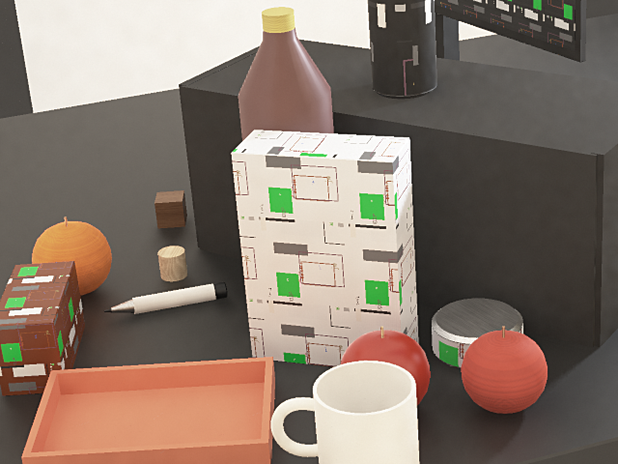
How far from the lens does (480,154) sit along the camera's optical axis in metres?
1.253

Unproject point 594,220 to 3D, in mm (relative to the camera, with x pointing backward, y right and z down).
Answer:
(-1210, 255, -10)

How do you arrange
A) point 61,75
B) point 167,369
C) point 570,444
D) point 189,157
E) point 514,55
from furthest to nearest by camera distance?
point 61,75, point 514,55, point 189,157, point 167,369, point 570,444

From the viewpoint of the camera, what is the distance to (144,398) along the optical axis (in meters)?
1.235

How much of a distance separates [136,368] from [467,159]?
14.28 inches

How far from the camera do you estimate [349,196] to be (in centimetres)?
118.4

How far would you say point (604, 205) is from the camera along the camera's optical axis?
120.7cm

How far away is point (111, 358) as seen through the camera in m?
1.313

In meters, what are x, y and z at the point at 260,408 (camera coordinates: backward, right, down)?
(-1.205, -0.043, 0.157)

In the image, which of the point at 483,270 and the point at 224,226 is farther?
the point at 224,226

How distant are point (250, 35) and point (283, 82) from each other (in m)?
2.622

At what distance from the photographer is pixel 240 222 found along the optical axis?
4.039ft

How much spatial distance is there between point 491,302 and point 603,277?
0.111 meters

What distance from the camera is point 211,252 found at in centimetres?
151.2

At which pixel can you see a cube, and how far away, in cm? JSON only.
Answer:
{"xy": [171, 209], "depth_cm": 157.2}

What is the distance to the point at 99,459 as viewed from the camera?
1.122 metres

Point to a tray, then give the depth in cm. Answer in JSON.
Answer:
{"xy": [156, 415], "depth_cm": 120.8}

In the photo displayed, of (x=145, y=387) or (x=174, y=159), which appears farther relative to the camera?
(x=174, y=159)

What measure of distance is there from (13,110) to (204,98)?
1.562m
